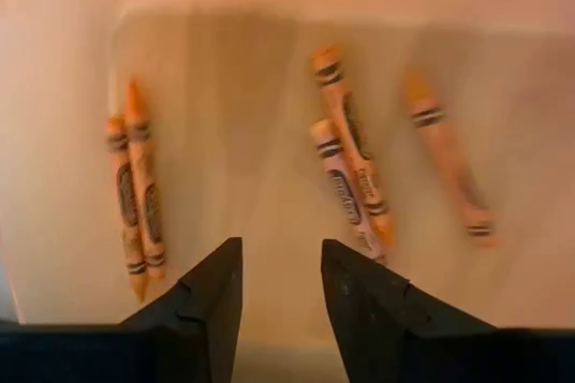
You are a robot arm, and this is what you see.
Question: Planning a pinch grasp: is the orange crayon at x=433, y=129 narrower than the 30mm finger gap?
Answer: Yes

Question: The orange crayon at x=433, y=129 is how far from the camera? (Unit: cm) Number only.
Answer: 14.2

